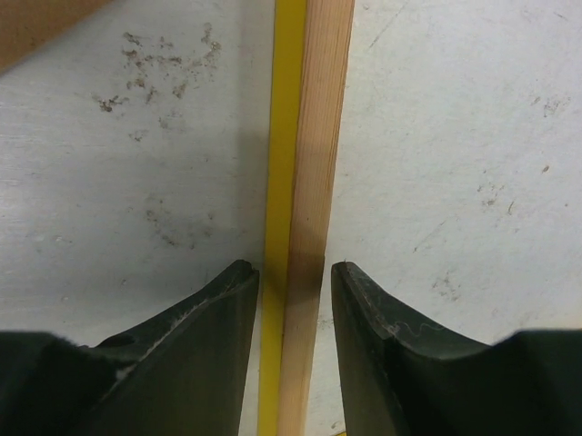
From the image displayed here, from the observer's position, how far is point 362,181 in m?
0.158

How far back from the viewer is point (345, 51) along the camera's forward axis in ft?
0.416

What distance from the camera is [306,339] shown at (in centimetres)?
17.1

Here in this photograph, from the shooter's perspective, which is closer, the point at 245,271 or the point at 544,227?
the point at 245,271

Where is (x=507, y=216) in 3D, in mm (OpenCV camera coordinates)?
(120, -1, 214)

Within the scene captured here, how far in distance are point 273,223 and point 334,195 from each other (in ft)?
0.091

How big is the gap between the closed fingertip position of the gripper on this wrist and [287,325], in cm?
2.9

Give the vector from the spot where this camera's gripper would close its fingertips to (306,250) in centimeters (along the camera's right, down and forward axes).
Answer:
(0.6, -0.6, 0.2)

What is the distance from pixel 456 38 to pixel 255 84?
0.083m

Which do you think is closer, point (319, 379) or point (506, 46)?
point (506, 46)

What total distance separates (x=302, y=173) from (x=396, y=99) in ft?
0.159

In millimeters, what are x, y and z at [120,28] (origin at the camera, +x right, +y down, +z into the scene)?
(-44, -49, 101)

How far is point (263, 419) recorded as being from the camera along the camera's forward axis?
0.191 m

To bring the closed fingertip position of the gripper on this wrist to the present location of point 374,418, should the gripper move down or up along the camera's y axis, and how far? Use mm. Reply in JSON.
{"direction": "down", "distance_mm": 19}

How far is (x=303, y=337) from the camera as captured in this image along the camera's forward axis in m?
0.170

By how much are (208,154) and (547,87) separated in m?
0.165

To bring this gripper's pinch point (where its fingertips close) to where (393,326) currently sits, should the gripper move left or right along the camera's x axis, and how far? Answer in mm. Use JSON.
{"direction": "right", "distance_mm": 21}

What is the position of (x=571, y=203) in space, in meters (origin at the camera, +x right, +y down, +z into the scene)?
(0.173, -0.009, 0.237)

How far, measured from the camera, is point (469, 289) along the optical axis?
8.94 inches

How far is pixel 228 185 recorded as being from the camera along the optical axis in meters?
0.134

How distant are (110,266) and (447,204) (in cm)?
14.7

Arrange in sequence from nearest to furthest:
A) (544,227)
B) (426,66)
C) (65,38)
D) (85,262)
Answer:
(65,38) < (85,262) < (426,66) < (544,227)

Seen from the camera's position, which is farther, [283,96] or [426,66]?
[426,66]

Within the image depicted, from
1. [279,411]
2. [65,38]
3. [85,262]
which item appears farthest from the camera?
[279,411]

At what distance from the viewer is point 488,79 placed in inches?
6.48

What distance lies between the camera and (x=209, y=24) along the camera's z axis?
11.0cm

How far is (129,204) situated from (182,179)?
18 mm
